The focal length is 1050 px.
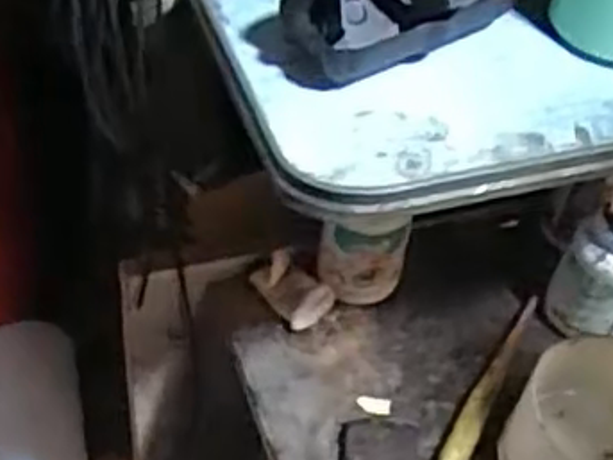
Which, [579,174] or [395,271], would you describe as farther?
[395,271]

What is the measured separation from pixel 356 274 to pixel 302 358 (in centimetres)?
5.7

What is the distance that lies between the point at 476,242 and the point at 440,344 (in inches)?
3.98

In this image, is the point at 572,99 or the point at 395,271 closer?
the point at 572,99

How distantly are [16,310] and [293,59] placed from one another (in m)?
0.57

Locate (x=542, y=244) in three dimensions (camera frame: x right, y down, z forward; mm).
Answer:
(150, 9, 673)

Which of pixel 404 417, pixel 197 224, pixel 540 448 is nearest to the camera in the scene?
pixel 540 448

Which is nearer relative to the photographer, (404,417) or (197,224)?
(404,417)

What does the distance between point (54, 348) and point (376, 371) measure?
1.502 ft

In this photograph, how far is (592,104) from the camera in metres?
0.47

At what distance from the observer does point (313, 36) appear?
453 mm

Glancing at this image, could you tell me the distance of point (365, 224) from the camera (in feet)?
1.88

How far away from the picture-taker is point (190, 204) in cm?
61.1

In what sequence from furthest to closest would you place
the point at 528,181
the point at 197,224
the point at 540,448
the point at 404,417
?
the point at 197,224
the point at 404,417
the point at 540,448
the point at 528,181

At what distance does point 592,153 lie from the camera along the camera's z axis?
45.1 cm

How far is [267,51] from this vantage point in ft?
1.55

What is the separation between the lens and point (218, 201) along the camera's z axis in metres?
0.61

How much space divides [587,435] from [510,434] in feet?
0.18

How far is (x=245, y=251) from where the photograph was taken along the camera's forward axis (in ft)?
2.11

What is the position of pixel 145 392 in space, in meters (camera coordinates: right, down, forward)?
(-0.107, 0.108, 0.689)

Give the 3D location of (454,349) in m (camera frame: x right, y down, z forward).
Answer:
(0.085, 0.069, 0.605)

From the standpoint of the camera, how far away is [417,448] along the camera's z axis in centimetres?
55.4
